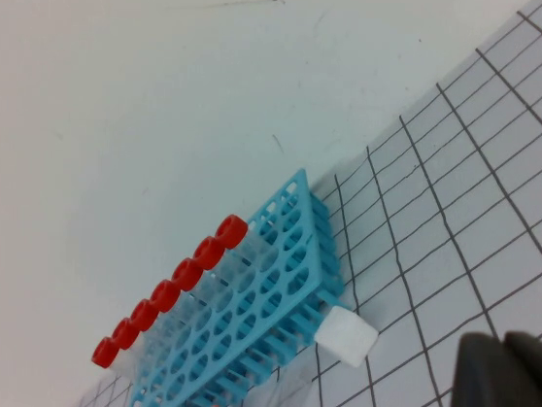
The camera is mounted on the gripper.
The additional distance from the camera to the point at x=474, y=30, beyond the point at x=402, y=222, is 83 millimetres.
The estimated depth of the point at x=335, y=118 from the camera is 629 millimetres.
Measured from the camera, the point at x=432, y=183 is 499 millimetres away.
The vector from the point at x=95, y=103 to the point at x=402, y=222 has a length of 349 millimetres.
